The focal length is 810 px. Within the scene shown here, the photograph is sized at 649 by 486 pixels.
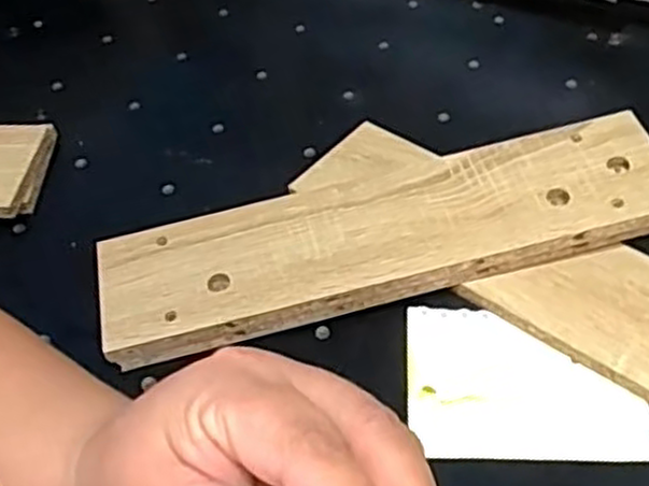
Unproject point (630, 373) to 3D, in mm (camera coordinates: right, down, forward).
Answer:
(175, 75, 466)

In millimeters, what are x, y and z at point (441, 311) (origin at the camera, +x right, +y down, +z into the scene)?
(74, 43, 516)

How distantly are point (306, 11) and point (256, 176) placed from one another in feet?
0.773

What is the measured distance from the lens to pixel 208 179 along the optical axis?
0.625 m

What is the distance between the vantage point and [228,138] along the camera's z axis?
0.661 metres

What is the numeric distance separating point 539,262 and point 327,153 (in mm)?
183

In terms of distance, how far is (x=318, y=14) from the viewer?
0.770m

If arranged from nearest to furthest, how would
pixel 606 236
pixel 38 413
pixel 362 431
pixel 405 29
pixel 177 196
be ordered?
pixel 362 431, pixel 38 413, pixel 606 236, pixel 177 196, pixel 405 29

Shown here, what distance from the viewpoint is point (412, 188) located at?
54.3 cm

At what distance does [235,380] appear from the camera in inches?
8.94

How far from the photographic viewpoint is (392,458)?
212 mm

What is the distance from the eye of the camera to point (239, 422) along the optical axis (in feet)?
0.709

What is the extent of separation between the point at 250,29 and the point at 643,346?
0.468 m

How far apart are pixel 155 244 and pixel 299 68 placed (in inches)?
9.95

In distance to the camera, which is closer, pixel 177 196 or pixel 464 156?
pixel 464 156

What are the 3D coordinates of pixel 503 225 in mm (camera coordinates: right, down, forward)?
(114, -11, 517)

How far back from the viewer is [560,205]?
519mm

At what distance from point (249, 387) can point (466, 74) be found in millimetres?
516

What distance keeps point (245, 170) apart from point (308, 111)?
0.083m

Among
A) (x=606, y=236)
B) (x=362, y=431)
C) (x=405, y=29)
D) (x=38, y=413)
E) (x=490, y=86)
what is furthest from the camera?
(x=405, y=29)

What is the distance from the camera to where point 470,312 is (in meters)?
0.514

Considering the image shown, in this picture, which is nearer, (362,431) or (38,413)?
(362,431)

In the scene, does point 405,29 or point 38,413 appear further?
point 405,29
